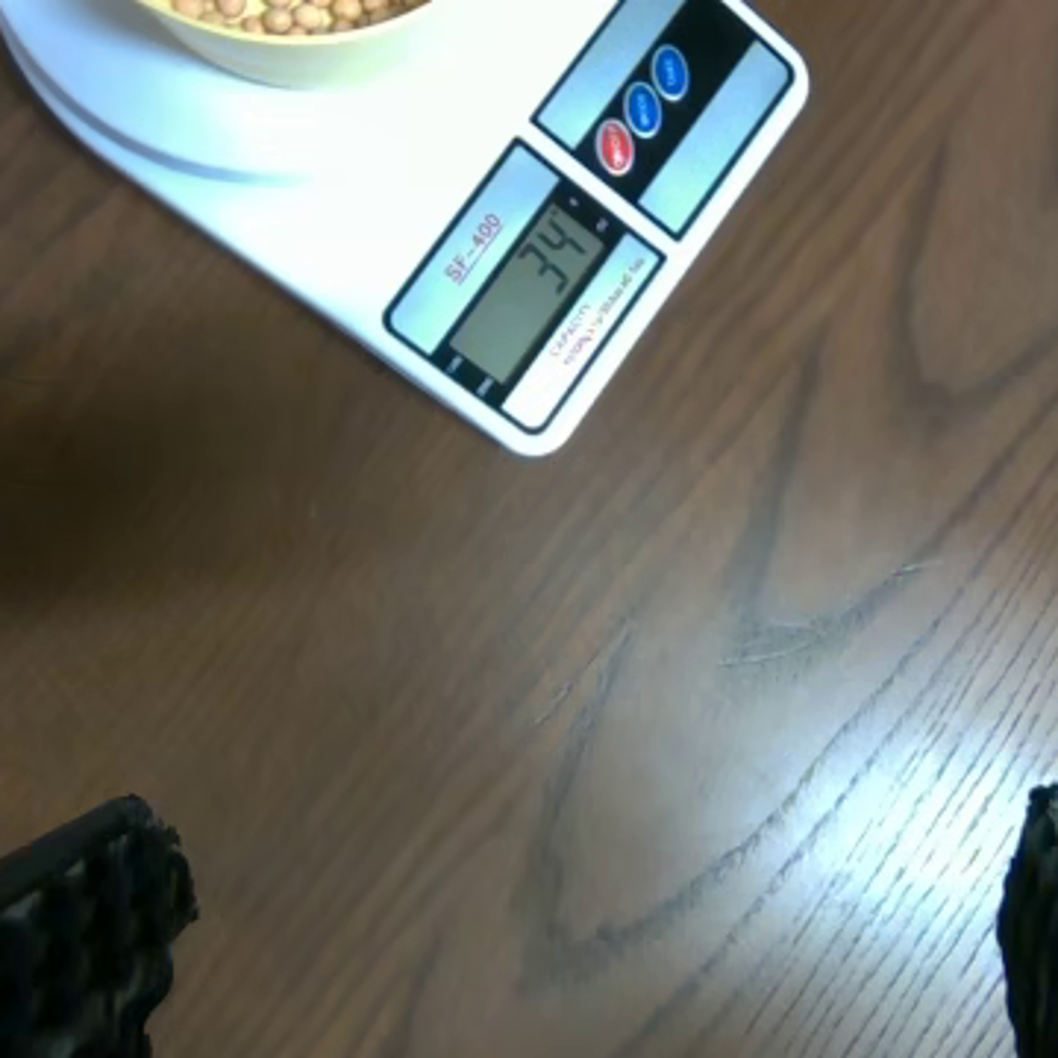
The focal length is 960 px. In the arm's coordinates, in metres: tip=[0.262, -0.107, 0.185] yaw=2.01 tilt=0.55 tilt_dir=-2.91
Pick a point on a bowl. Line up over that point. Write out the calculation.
Bowl: pixel (345, 57)
Spot straight below the gripper: (521, 692)
Offset right in the image ≈ -0.045 m
Offset up in the image ≈ 0.153 m
Image right, in the arm's axes = (cos(yaw), sin(yaw)) = (cos(2.01), sin(2.01)) = (-0.425, 0.905)
Image up, in the arm's axes = (-sin(yaw), cos(yaw)) = (-0.905, -0.425)
Move = offset right × image right + offset up × image up = -0.045 × (-0.425, 0.905) + 0.153 × (-0.905, -0.425) = (-0.119, -0.106) m
Goal = tip + move = (0.262, -0.107) + (-0.119, -0.106) = (0.143, -0.213) m
Distance to move = √((-0.119)² + (-0.106)²) = 0.159 m
Lined up before the move (within 0.02 m)? 0.159 ≥ 0.02, so no
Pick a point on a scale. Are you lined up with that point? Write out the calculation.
Scale: pixel (483, 201)
Spot straight below the gripper: (521, 692)
Offset right in the image ≈ -0.014 m
Offset up in the image ≈ 0.140 m
Image right, in the arm's axes = (cos(yaw), sin(yaw)) = (cos(2.01), sin(2.01)) = (-0.425, 0.905)
Image up, in the arm's axes = (-sin(yaw), cos(yaw)) = (-0.905, -0.425)
Move = offset right × image right + offset up × image up = -0.014 × (-0.425, 0.905) + 0.140 × (-0.905, -0.425) = (-0.121, -0.072) m
Goal = tip + move = (0.262, -0.107) + (-0.121, -0.072) = (0.141, -0.179) m
Distance to move = √((-0.121)² + (-0.072)²) = 0.141 m
Lined up (within 0.02 m)? 0.141 ≥ 0.02, so no
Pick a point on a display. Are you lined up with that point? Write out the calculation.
Display: pixel (553, 254)
Spot straight below the gripper: (521, 692)
Offset right in the image ≈ 0.007 m
Offset up in the image ≈ 0.127 m
Image right, in the arm's axes = (cos(yaw), sin(yaw)) = (cos(2.01), sin(2.01)) = (-0.425, 0.905)
Image up, in the arm's axes = (-sin(yaw), cos(yaw)) = (-0.905, -0.425)
Move = offset right × image right + offset up × image up = 0.007 × (-0.425, 0.905) + 0.127 × (-0.905, -0.425) = (-0.118, -0.048) m
Goal = tip + move = (0.262, -0.107) + (-0.118, -0.048) = (0.144, -0.155) m
Distance to move = √((-0.118)² + (-0.048)²) = 0.127 m
Lined up (within 0.02 m)? 0.127 ≥ 0.02, so no
